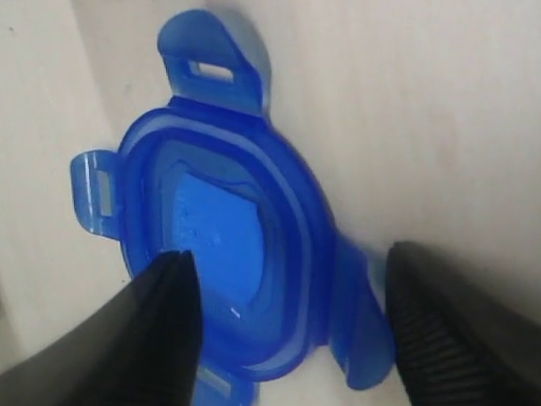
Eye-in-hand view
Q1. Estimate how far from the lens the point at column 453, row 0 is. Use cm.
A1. 9.8

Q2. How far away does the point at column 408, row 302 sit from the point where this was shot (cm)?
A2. 10.2

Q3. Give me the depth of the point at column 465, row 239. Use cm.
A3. 11.2

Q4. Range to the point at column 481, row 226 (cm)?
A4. 10.9

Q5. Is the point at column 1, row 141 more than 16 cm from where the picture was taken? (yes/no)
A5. Yes.

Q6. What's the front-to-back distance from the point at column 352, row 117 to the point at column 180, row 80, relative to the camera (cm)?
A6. 2.6

